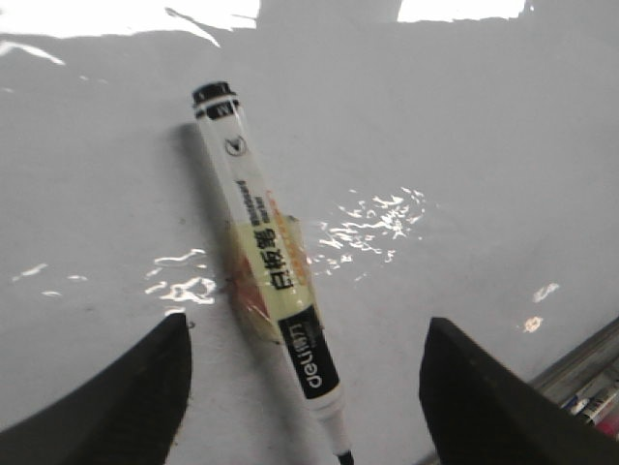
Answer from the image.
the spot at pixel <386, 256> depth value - 20.9 centimeters
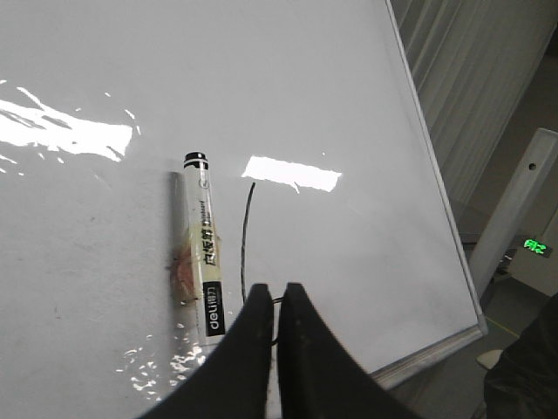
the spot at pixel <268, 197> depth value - 33.7 centimeters
